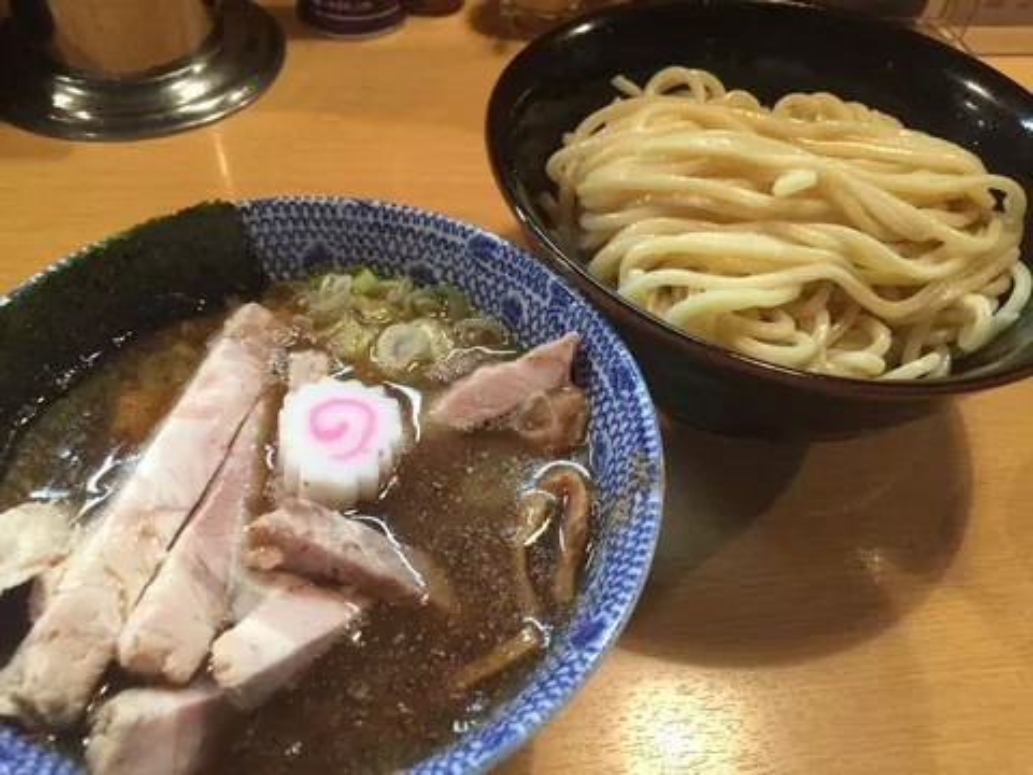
Need to know the nearer one: the pork slice with fat seen at (143, 524) or the surface at (653, 162).
(A) the pork slice with fat seen at (143, 524) (B) the surface at (653, 162)
A
Could you work out the distance between the surface at (653, 162) and the pork slice with fat seen at (143, 524)?
(A) 0.20 m (B) 0.31 m
A
I'd like the distance from the camera to the surface at (706, 485).
(A) 0.44 m (B) 0.72 m
A
Say the depth of the surface at (855, 328).
(A) 0.31 m (B) 0.44 m
B
Find the real distance, not the image one, between the surface at (706, 485) and the surface at (377, 354).
(A) 0.11 m (B) 0.07 m (C) 0.04 m (D) 0.03 m
A
